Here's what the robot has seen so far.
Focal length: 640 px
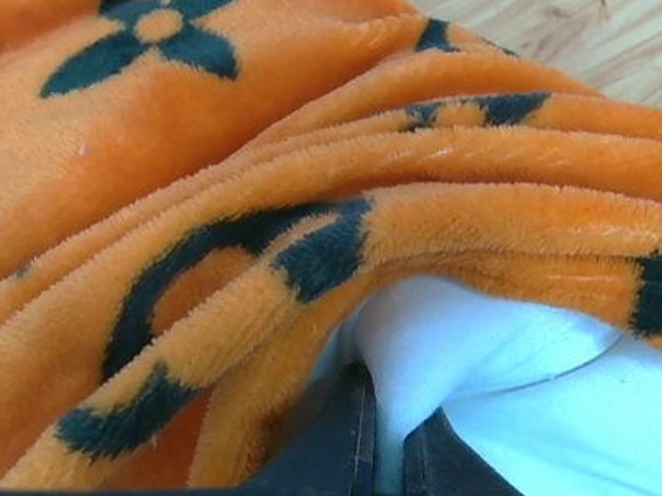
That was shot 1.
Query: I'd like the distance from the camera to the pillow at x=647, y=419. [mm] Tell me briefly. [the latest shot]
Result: The pillow at x=647, y=419 is at a depth of 143 millimeters.
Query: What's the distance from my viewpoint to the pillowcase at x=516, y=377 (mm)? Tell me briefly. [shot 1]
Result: The pillowcase at x=516, y=377 sits 137 millimeters from the camera.
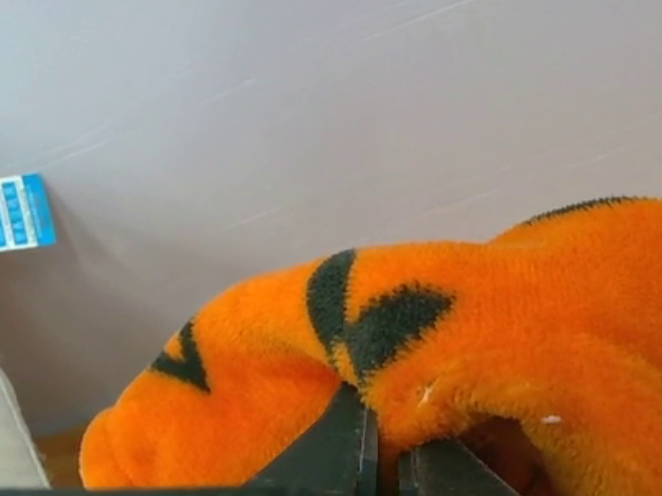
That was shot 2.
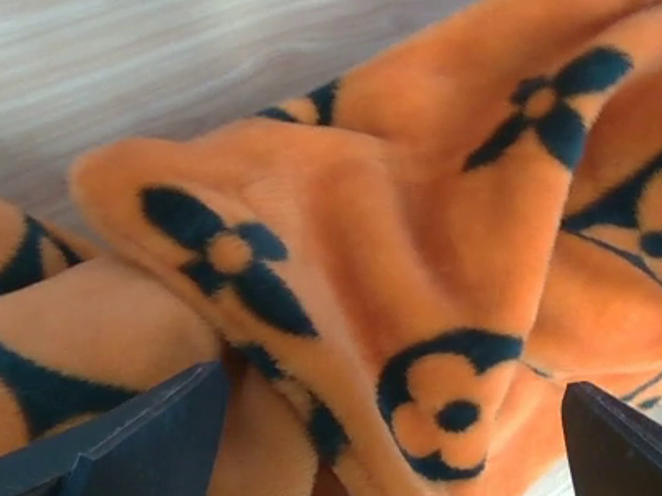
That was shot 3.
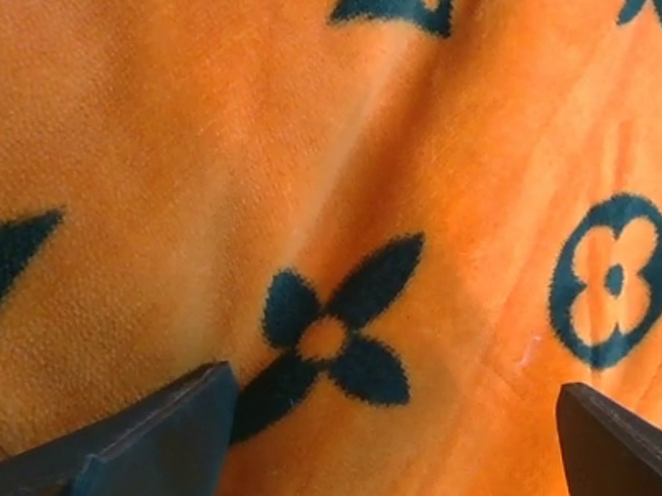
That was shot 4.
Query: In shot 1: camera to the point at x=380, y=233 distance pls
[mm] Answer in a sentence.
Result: The range from the camera to the point at x=380, y=233 is 139 millimeters.
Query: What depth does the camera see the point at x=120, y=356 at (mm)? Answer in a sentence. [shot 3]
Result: Measured from the camera, the point at x=120, y=356 is 150 millimeters away.
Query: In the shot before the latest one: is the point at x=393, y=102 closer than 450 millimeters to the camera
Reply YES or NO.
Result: YES
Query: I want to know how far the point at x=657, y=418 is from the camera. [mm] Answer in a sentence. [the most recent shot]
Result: The point at x=657, y=418 has a depth from the camera of 204 millimeters.
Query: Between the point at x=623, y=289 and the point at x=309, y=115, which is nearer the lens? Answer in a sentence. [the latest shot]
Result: Of the point at x=309, y=115 and the point at x=623, y=289, the camera is closer to the point at x=309, y=115.
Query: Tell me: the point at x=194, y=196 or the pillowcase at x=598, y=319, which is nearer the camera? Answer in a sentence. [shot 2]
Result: In the comparison between the point at x=194, y=196 and the pillowcase at x=598, y=319, the closer to the camera is the pillowcase at x=598, y=319.
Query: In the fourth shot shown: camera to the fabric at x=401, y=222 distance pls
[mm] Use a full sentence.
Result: The camera's distance to the fabric at x=401, y=222 comes out to 146 millimeters.
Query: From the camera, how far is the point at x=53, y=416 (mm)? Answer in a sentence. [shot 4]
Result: Along the camera's viewing axis, the point at x=53, y=416 is 111 millimeters out.
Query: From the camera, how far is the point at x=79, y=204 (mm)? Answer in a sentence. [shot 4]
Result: Along the camera's viewing axis, the point at x=79, y=204 is 110 millimeters out.
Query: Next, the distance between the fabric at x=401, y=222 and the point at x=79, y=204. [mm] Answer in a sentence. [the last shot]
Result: The 3D distance between the fabric at x=401, y=222 and the point at x=79, y=204 comes to 68 millimeters.
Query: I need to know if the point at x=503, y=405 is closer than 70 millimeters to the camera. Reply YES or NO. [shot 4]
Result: NO
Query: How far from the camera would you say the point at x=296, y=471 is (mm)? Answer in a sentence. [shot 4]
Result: Measured from the camera, the point at x=296, y=471 is 141 millimeters away.
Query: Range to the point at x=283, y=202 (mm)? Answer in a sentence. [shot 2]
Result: The point at x=283, y=202 lies at roughly 488 millimeters from the camera.
